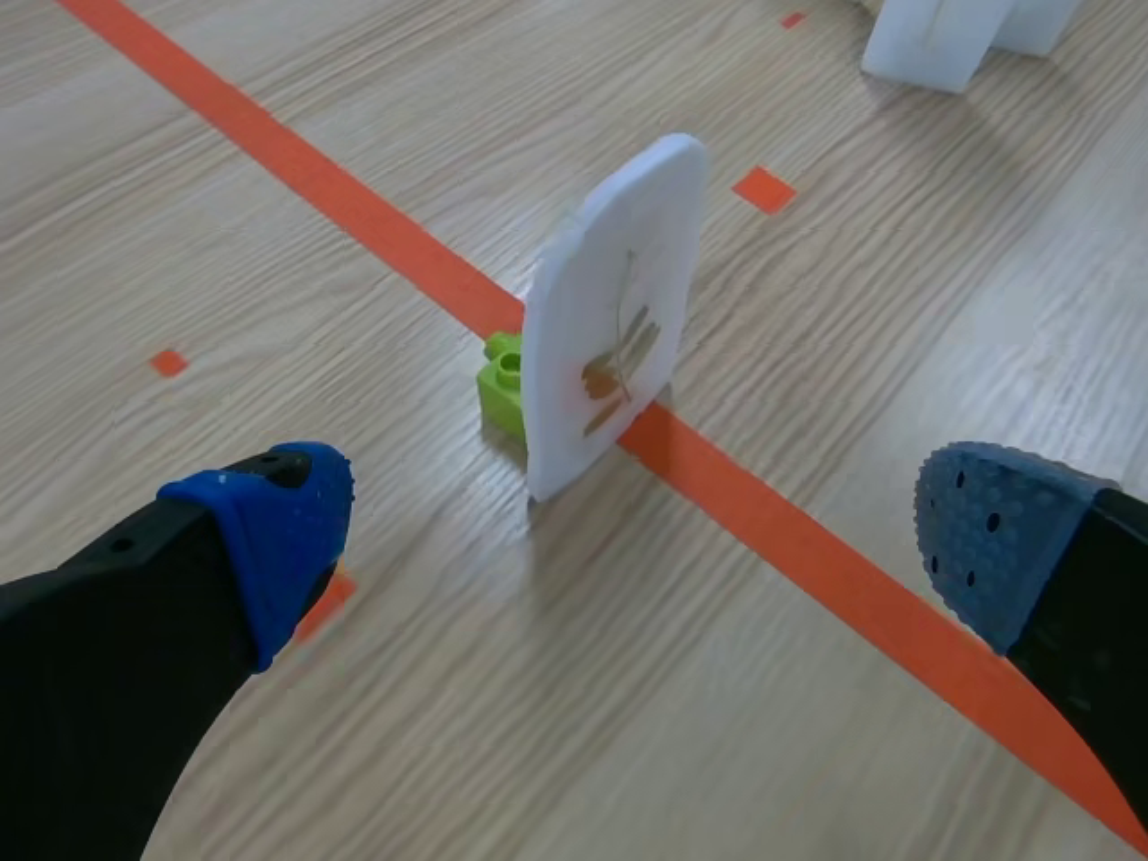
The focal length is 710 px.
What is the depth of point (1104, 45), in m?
0.312
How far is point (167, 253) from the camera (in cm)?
22.9
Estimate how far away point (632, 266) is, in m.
0.149
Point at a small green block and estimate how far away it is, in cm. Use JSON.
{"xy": [506, 382], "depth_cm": 19.3}
